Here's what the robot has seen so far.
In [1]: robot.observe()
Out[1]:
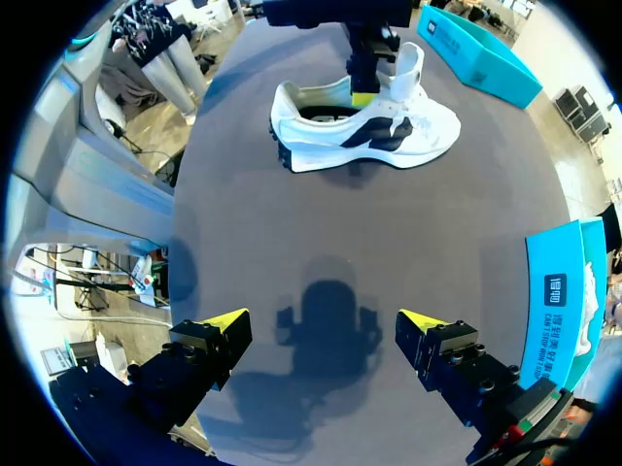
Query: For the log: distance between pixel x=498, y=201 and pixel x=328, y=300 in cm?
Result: 33.7 cm
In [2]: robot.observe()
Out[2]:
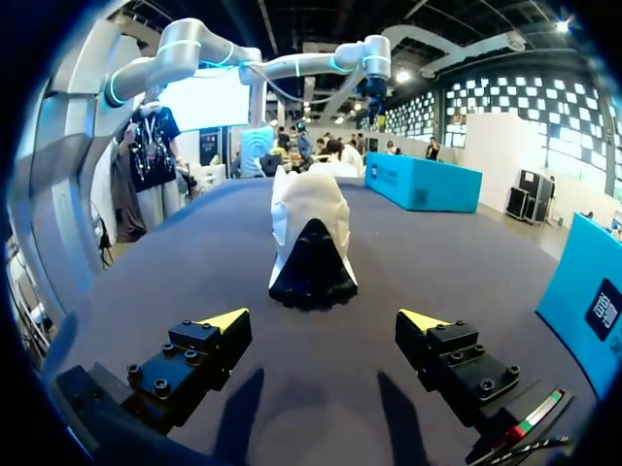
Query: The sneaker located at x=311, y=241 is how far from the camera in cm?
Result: 16.7 cm
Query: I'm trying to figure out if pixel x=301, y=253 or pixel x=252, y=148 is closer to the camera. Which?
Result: Pixel x=301, y=253
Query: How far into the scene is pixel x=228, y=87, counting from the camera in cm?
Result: 139.7 cm
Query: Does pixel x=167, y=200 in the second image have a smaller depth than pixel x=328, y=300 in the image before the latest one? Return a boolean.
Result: False
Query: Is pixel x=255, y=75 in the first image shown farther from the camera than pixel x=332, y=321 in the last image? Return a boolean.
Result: True
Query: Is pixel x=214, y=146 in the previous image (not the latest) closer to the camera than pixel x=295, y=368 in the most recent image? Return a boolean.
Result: False
